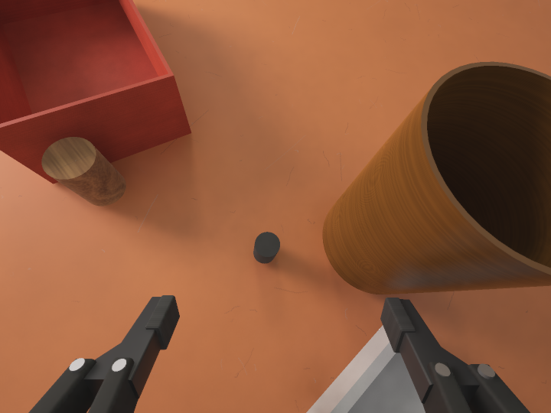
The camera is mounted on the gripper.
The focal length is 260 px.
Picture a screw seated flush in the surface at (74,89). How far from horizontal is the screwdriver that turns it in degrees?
90 deg
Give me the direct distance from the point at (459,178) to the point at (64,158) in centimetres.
23.6 centimeters
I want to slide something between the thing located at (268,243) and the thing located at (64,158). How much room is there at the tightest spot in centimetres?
10.5 centimeters
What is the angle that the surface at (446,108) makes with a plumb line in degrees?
0 deg
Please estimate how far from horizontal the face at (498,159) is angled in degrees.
90 deg
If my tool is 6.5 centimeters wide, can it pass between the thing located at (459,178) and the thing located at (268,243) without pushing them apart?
no
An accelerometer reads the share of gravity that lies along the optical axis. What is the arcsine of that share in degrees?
68 deg
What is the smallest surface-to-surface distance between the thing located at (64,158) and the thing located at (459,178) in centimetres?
15.0 centimeters
